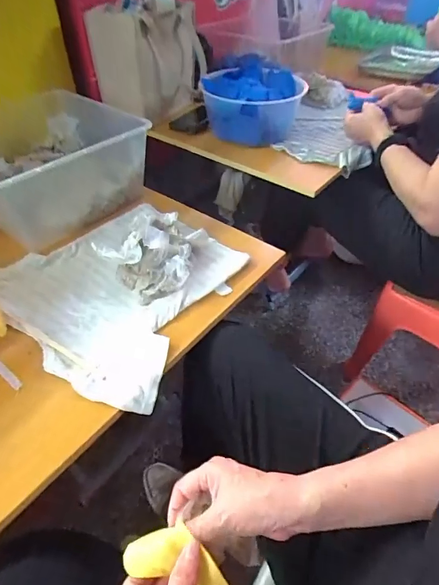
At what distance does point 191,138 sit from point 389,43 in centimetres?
131.3

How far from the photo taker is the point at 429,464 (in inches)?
12.98

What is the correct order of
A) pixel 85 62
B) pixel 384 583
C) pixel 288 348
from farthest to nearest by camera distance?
pixel 288 348, pixel 85 62, pixel 384 583

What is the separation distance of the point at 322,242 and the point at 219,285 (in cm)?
74.1

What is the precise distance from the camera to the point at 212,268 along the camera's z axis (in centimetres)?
59.0

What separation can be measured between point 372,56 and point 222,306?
5.086 feet

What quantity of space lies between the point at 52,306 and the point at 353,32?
5.239 ft

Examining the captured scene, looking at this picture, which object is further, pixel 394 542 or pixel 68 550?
pixel 68 550

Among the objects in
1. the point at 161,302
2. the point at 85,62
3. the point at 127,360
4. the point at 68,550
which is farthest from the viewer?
the point at 85,62

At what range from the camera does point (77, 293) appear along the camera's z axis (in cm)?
56.0

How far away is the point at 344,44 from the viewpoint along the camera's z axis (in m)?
1.499

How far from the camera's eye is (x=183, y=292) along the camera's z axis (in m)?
0.546

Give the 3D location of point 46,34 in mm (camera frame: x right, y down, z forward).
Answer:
(-375, -559, 799)

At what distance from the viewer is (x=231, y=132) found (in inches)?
33.60

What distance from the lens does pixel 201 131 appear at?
2.859 feet

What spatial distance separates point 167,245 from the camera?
552mm

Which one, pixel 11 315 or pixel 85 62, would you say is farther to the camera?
pixel 85 62

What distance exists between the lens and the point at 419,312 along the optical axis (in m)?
0.771

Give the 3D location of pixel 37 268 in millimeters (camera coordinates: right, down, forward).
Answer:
(-285, -38, 584)

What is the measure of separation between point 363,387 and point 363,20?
1.397 meters

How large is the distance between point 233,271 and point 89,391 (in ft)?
0.904

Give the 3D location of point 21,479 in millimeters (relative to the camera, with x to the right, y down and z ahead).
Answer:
(-202, 191, 386)

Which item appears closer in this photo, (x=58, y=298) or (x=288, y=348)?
(x=58, y=298)
